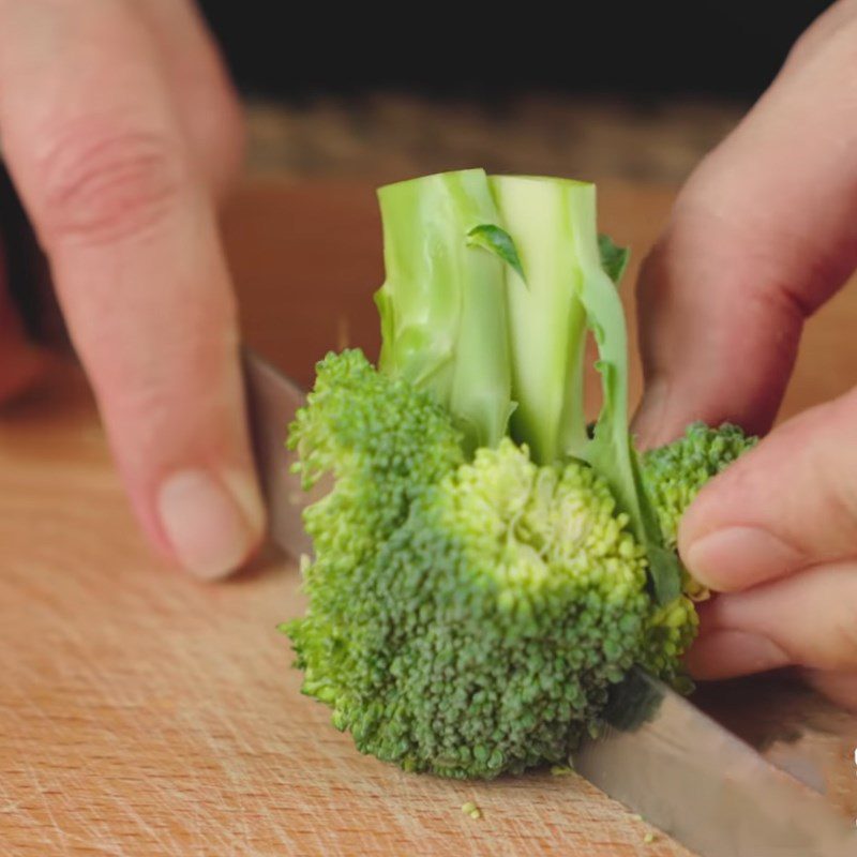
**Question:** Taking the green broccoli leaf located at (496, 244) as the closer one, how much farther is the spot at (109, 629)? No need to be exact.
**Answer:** 44 millimeters

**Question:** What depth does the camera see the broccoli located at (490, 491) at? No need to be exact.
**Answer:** 239 millimeters

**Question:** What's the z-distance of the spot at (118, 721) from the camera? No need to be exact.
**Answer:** 276 millimeters

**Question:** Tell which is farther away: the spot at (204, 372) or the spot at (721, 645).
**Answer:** The spot at (204, 372)

